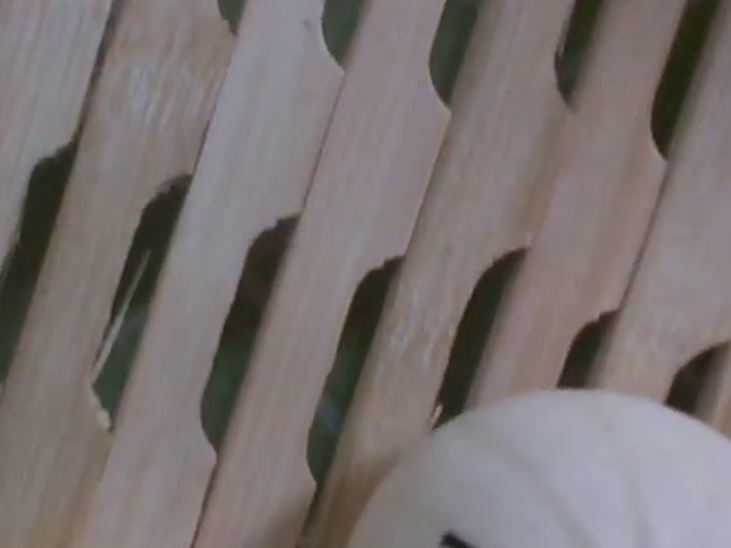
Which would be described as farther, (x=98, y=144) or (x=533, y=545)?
(x=98, y=144)

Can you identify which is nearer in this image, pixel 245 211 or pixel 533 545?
pixel 533 545

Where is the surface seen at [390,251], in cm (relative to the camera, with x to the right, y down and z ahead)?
(0.3, -0.3, 16.6)

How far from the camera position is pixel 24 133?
0.16 meters

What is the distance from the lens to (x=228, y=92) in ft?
0.53

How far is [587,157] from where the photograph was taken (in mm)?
170

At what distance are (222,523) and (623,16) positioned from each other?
7.9 centimetres

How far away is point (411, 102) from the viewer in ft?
0.54

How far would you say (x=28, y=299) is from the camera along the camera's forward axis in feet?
0.52

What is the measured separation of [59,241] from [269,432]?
1.36 inches

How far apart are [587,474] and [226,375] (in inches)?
1.87

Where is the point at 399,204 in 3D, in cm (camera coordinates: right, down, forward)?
(0.4, -0.8, 16.6)

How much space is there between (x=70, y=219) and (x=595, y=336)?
6.7 cm

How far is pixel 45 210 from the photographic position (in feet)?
0.52

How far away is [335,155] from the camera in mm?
164

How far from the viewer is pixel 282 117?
0.534 feet

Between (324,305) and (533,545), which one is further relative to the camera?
(324,305)

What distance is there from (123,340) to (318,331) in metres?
0.02

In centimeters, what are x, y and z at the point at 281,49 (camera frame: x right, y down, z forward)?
(-1.0, -2.7, 16.3)

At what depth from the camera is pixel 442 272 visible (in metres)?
0.17

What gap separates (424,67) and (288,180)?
2.1 cm
